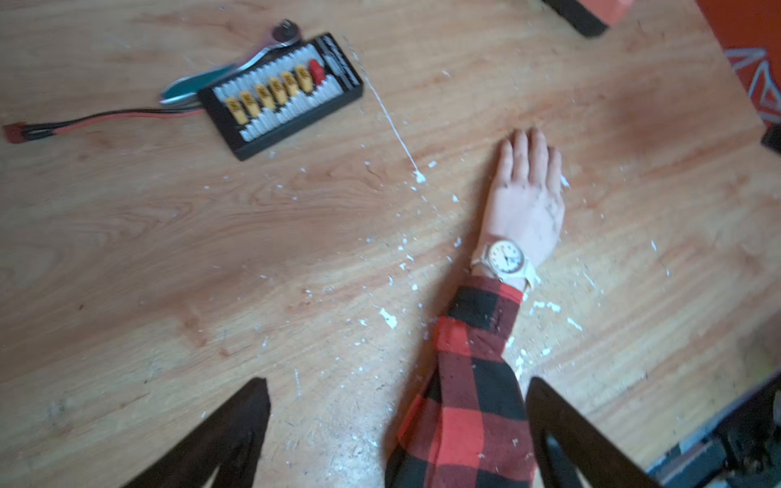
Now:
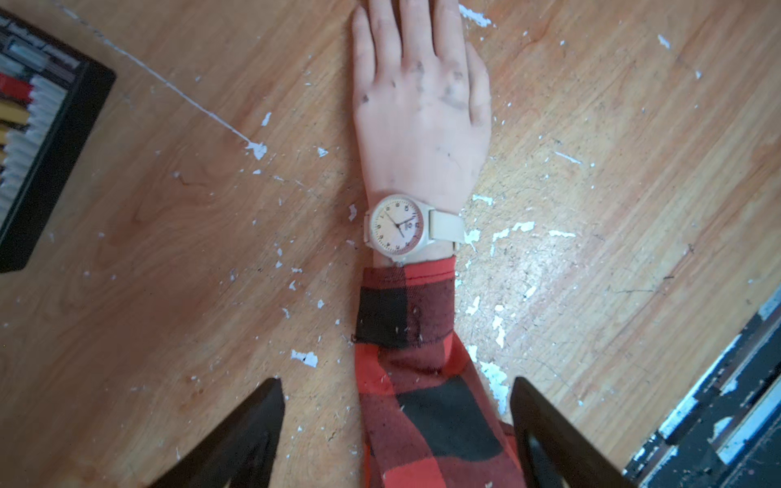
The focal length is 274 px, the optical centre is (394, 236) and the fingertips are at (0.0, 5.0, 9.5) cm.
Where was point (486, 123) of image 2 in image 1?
[557, 234]
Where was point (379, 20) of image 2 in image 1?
[521, 153]
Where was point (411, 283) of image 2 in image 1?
[502, 294]
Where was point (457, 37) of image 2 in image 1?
[558, 183]
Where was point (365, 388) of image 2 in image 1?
[447, 347]
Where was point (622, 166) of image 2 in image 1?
[618, 302]
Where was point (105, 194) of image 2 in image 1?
[319, 150]
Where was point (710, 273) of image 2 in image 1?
[655, 399]
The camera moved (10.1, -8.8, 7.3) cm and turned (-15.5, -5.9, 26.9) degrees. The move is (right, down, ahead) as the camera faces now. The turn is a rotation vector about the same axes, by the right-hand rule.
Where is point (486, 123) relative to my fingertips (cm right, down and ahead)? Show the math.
Match in image 1: (557, 234)
Lens distortion: small
Without the rotation = (557, 234) rotated by (15.5, 5.9, -26.9) degrees = (572, 63)
Parallax in x = 572 − 486 = 86 px
Pixels from centre = 572 − 394 = 178 px
Depth = (focal length × move right − pixels from centre × move ahead) / parallax = (274 × 10.1 − 178 × 7.3) / 86 = (2767.4 − 1299.4) / 86 = 1468 / 86 = 17.1 cm
Right of the camera ≈ 5.7 cm
Down from the camera ≈ -6.6 cm
From the fingertips = (right, down, depth) − fingertips = (5.7, -6.6, 17.1) − (0.0, 5.0, 9.5) = (5.7, -11.6, 7.6) cm
Would closing now pinch that exact spot? no
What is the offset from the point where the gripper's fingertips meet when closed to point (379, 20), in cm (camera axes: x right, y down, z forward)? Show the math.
Match in image 1: (521, 153)
Lens distortion: small
Without the rotation = (521, 153) rotated by (15.5, 5.9, -26.9) degrees = (498, -13)
Parallax in x = 498 − 379 = 119 px
Pixels from centre = 498 − 394 = 104 px
Depth = (focal length × move right − pixels from centre × move ahead) / parallax = (274 × 10.1 − 104 × 7.3) / 119 = (2767.4 − 759.2) / 119 = 2008.2 / 119 = 16.9 cm
Right of the camera ≈ -1.0 cm
Down from the camera ≈ -12.5 cm
From the fingertips = (right, down, depth) − fingertips = (-1.0, -12.5, 16.9) − (0.0, 5.0, 9.5) = (-1.0, -17.5, 7.4) cm
Would closing now pinch that exact spot? no
